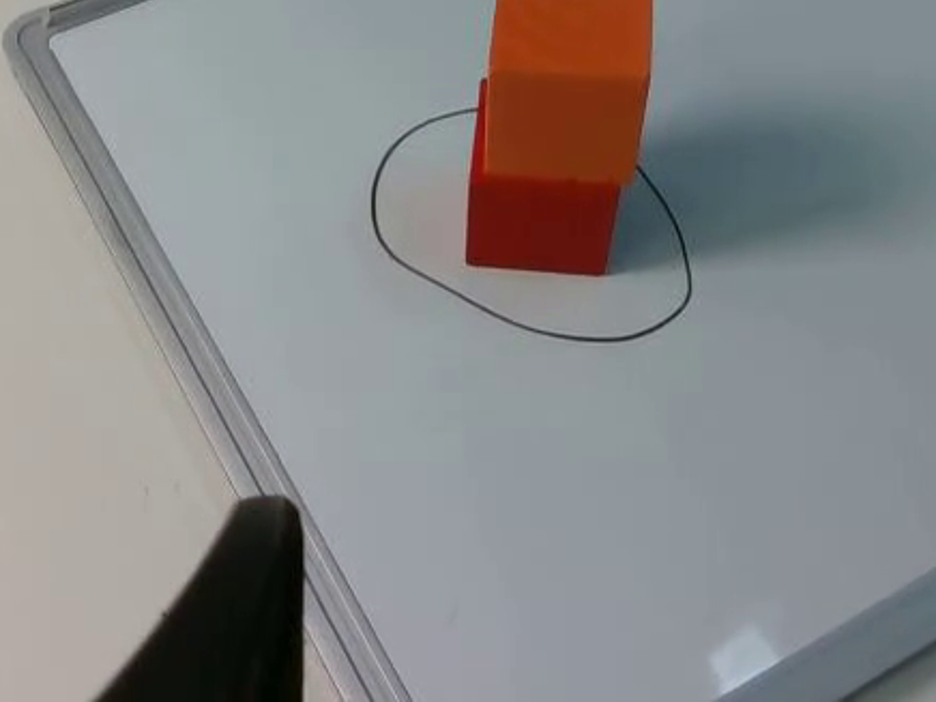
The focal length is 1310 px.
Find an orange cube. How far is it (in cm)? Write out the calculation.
Position in the image: (569, 26)
Edge pixels: (490, 66), (649, 78)
Apparent size = √((649 - 490)² + (78 - 66)²) = 159 px
Physical size ≈ 4.8 cm
Distance = focal length · physical size / apparent size = 1310 · 4.8 / 159 = 39.5 cm
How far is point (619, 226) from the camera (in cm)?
48.8
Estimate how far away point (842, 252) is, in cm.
47.6
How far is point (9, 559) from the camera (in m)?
0.416
